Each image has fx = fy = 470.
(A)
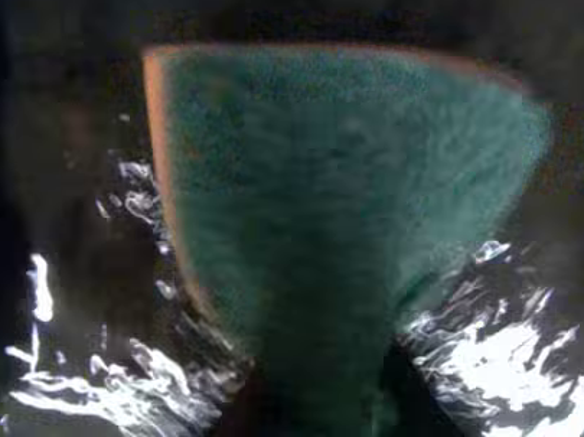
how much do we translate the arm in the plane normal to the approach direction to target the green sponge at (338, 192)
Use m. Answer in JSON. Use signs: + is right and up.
{"right_m": 0.001, "up_m": 0.032}

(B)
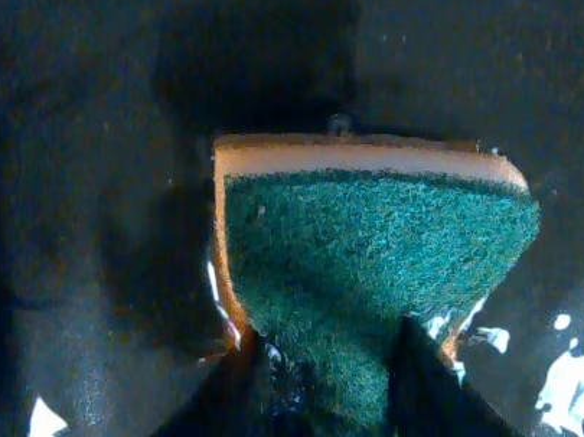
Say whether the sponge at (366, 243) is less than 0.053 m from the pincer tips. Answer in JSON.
{"result": true}

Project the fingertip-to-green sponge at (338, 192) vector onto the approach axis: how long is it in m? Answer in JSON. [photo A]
{"result_m": 0.006}

